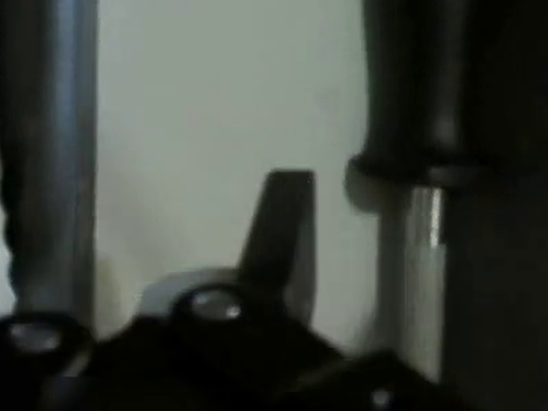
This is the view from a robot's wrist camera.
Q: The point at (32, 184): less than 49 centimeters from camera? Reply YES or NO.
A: YES
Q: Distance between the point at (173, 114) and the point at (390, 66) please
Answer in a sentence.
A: Measured point to point, the point at (173, 114) and the point at (390, 66) are 5.5 centimeters apart.
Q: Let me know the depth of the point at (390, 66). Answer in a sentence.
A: The camera sees the point at (390, 66) at a depth of 24.7 centimeters.
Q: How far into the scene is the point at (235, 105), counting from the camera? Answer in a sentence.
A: The range from the camera to the point at (235, 105) is 23.8 centimeters.
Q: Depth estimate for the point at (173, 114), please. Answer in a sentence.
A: The picture puts the point at (173, 114) at a depth of 23.2 centimeters.
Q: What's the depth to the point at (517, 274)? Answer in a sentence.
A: The z-distance from the camera to the point at (517, 274) is 24.4 centimeters.
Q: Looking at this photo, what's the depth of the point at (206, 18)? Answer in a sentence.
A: The point at (206, 18) has a depth from the camera of 23.3 centimeters.
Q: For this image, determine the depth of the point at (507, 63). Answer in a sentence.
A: From where the picture was taken, the point at (507, 63) is about 23.6 centimeters away.
